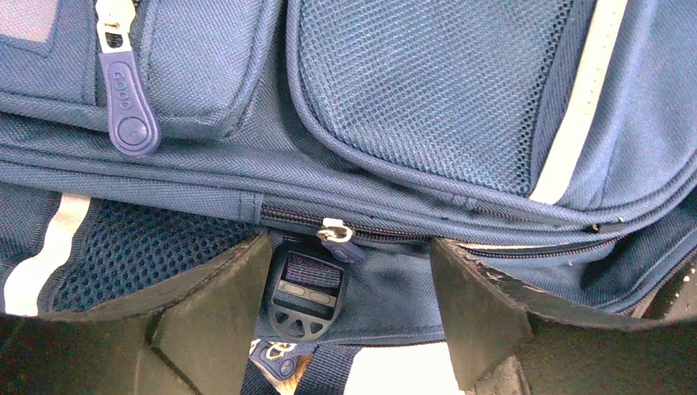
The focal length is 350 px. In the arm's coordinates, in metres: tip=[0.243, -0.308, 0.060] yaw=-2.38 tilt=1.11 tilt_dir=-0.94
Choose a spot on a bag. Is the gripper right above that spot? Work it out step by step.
Bag: at (373, 127)
Spot straight below the gripper: (345, 245)
Gap right in the image: about 0.000 m
Gap up in the image: about 0.036 m
Image right, in the arm's axes = (cos(yaw), sin(yaw)) = (cos(-2.38), sin(-2.38)) = (-0.724, -0.690)
Image up, in the arm's axes = (-sin(yaw), cos(yaw)) = (0.690, -0.724)
Move = gap right * image right + gap up * image up = 0.000 * (-0.724, -0.690) + 0.036 * (0.690, -0.724) = (0.025, -0.026) m
Goal = tip + move = (0.243, -0.308) + (0.025, -0.026) = (0.268, -0.334) m
Distance to move = sqrt(0.025^2 + (-0.026)^2) = 0.036 m
Lined up (within 0.02 m)? 0.036 >= 0.02, so no
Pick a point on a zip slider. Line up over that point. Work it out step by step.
Zip slider: at (334, 234)
Spot straight below the gripper: (345, 245)
Gap right in the image: about -0.007 m
Gap up in the image: about 0.003 m
Image right, in the arm's axes = (cos(yaw), sin(yaw)) = (cos(-2.38), sin(-2.38)) = (-0.724, -0.690)
Image up, in the arm's axes = (-sin(yaw), cos(yaw)) = (0.690, -0.724)
Move = gap right * image right + gap up * image up = -0.007 * (-0.724, -0.690) + 0.003 * (0.690, -0.724) = (0.007, 0.003) m
Goal = tip + move = (0.243, -0.308) + (0.007, 0.003) = (0.250, -0.305) m
Distance to move = sqrt(0.007^2 + 0.003^2) = 0.008 m
Lined up already (within 0.02 m)? 0.008 < 0.02, so yes
